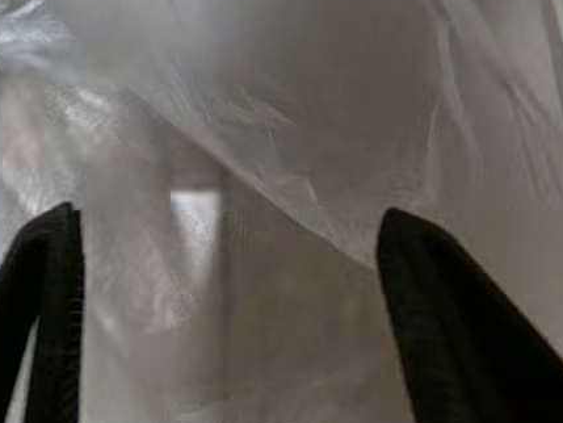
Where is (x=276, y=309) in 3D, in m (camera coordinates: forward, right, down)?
(0.278, -0.003, 0.032)

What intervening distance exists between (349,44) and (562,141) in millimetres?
74

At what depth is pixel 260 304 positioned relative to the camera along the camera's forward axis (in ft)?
0.910

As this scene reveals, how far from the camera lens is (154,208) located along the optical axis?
26.7cm

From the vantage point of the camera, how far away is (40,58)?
25.3 centimetres

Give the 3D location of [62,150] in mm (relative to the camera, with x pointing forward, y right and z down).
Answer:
(262, -70, -19)

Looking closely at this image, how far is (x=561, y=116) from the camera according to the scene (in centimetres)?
27.0

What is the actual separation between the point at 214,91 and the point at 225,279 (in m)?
0.061

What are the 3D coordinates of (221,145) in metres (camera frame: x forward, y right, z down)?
(0.259, -0.020, -0.020)

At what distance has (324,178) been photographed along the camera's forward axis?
0.261 metres

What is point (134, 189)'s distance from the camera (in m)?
0.265

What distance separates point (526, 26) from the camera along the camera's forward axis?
26.1 centimetres

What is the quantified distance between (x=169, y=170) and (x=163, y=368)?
0.068 metres

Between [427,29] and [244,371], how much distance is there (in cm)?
12.2

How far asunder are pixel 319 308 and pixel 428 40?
9.0 centimetres

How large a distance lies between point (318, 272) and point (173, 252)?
0.047m

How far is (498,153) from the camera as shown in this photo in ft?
0.864

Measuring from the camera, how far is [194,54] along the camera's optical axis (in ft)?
0.812
